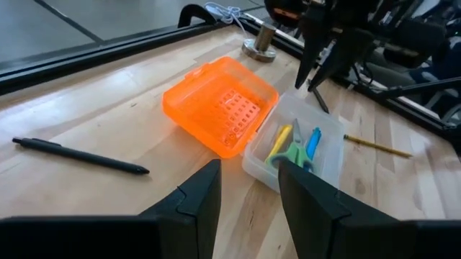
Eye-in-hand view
1. If a person described the green-handled scissors as being to the left of the orange lid here, did they get it right?
no
2. If you rotated this photo by 180 degrees, would the green-handled scissors be the lower of the two, compared with the orange lid?
no
3. Suppose a hand presses on the camera-view left side of the green-handled scissors and shoves it sideways; will the green-handled scissors go toward the gripper or away from the gripper?
away from the gripper
